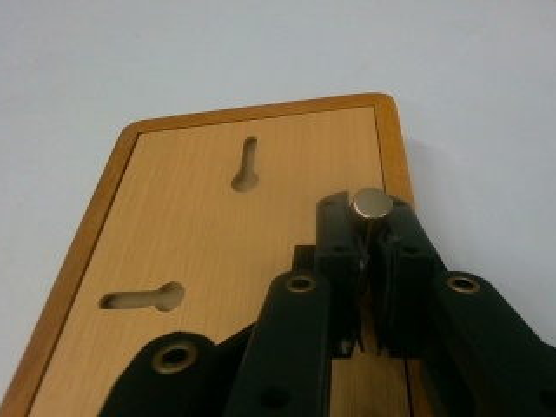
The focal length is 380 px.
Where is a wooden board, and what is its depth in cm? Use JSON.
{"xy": [172, 230], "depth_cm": 11.7}
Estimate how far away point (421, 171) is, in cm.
17.3
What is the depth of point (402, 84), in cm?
21.1
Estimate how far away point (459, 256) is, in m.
0.15
